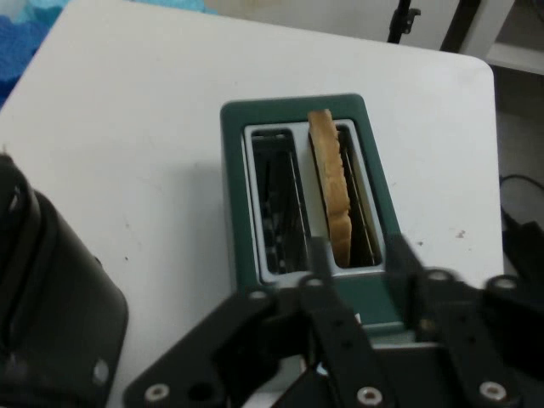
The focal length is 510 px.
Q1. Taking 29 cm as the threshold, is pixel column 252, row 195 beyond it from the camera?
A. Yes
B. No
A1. A. Yes

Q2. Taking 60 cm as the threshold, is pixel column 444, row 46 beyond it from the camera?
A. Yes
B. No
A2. A. Yes

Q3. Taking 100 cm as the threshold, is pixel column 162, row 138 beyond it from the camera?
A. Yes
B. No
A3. B. No

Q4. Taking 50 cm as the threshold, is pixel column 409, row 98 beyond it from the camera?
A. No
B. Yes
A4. B. Yes

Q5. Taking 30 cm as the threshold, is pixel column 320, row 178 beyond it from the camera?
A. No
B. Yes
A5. B. Yes

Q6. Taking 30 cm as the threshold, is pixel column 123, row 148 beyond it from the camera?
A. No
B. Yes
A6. B. Yes

